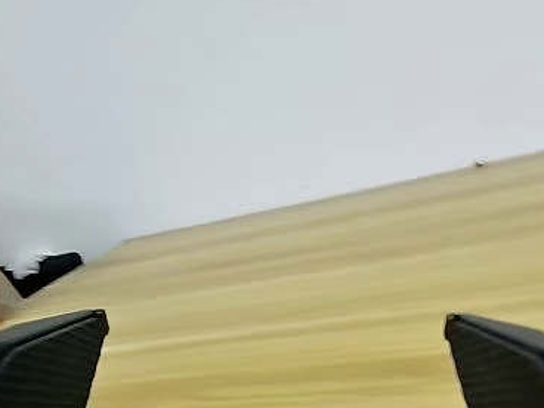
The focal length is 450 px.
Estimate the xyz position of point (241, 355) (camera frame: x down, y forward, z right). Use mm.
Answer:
(120, 341, -24)

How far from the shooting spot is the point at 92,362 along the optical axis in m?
0.089

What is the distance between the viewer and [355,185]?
0.749 meters

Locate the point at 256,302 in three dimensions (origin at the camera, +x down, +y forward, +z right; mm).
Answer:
(96, 429, -15)

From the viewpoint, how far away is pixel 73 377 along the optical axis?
0.081 metres

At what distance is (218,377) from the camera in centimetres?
31.7

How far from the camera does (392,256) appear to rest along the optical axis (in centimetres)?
46.3

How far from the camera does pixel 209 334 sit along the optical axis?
386mm

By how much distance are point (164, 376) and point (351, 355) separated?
14.7 centimetres

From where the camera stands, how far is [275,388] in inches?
11.44

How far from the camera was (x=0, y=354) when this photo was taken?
2.45 inches

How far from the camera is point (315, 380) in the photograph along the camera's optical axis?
0.947 ft

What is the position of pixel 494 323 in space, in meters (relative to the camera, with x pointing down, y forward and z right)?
(0.023, 0.083, 0.042)
